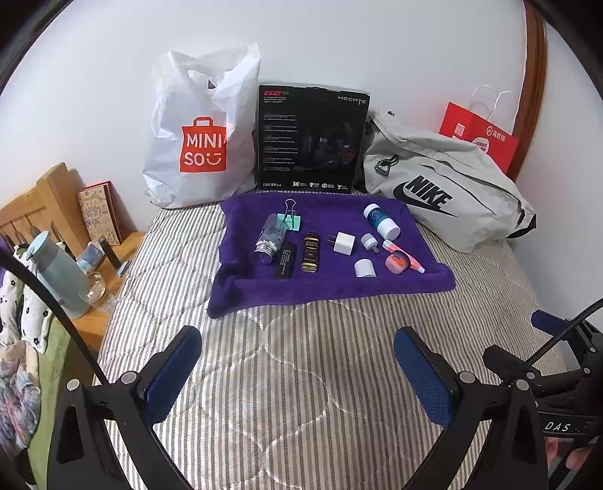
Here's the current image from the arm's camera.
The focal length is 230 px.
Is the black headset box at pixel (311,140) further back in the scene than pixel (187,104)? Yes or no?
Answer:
yes
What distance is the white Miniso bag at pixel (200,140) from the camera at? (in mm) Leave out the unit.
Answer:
331
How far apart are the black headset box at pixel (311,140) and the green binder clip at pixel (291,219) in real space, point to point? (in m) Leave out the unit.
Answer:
0.173
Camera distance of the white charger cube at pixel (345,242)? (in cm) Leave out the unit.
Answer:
36.0
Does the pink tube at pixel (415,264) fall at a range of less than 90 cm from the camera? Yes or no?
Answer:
yes
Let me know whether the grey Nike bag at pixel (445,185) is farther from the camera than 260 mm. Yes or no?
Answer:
yes
